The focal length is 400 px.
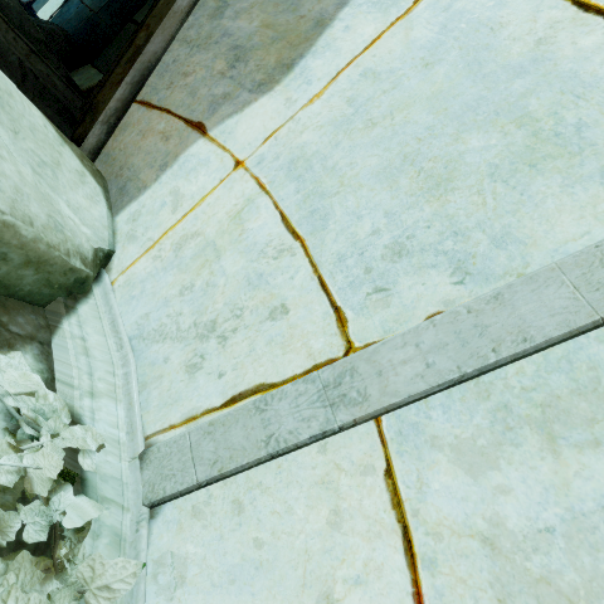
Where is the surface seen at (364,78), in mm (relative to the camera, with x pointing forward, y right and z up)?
(2155, 292, 1094)

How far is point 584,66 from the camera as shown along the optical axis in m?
1.72

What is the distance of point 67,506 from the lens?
1.40m

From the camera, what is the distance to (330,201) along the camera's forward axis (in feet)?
6.21

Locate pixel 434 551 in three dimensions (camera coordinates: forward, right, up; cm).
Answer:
(116, 38, -74)

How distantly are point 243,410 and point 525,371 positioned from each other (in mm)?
969

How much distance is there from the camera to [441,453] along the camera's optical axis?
128cm

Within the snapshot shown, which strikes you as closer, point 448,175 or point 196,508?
point 196,508

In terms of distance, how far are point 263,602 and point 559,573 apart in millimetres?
864

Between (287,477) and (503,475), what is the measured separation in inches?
26.9

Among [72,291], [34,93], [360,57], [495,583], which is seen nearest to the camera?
[495,583]

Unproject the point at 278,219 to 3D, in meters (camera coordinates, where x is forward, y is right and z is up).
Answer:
(1.96, -0.12, 0.38)

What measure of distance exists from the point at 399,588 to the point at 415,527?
6.9 inches

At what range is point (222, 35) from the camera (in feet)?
9.50

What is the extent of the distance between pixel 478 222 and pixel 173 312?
1.38 m

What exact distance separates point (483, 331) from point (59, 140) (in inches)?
96.4

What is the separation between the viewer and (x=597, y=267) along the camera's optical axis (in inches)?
52.6

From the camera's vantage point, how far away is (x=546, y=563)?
107 centimetres

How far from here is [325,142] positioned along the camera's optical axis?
2.07 metres

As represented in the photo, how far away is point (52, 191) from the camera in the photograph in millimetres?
2023

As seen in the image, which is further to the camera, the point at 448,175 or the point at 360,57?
the point at 360,57

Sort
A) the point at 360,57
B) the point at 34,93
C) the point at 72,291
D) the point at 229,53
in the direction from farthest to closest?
1. the point at 34,93
2. the point at 229,53
3. the point at 360,57
4. the point at 72,291

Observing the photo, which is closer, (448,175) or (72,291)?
(448,175)
